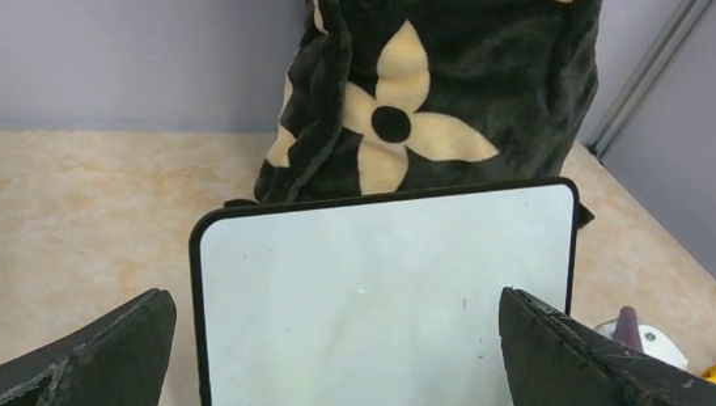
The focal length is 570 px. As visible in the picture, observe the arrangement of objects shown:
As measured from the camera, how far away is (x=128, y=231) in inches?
21.05

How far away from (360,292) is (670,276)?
0.558 meters

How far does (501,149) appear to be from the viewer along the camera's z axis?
49.4 cm

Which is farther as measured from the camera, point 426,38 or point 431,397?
point 426,38

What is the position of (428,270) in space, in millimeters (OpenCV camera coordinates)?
(47, 46, 384)

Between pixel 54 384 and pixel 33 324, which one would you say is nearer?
pixel 54 384

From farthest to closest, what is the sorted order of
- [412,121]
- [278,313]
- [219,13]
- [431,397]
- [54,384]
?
1. [219,13]
2. [412,121]
3. [431,397]
4. [278,313]
5. [54,384]

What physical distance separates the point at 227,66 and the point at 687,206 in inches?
27.92

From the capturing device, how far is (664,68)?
35.50 inches

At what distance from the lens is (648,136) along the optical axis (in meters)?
0.935

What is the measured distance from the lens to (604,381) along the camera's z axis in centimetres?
9.3

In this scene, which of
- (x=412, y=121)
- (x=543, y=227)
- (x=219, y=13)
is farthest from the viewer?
(x=219, y=13)

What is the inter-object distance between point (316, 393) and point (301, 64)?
0.283 m

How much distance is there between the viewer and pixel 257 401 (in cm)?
33.7

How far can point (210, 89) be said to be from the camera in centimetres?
66.5

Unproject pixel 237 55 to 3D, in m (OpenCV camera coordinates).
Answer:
(-0.138, -0.168, 0.649)

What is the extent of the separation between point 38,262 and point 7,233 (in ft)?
0.148

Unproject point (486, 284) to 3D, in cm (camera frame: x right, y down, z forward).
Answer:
(9.2, 5.9, 41.0)

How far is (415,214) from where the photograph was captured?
0.372 m

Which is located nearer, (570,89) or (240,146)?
(570,89)

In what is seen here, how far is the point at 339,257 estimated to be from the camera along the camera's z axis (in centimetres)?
34.9

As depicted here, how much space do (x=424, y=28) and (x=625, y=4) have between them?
1.700ft

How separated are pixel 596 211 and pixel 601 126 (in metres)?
0.237
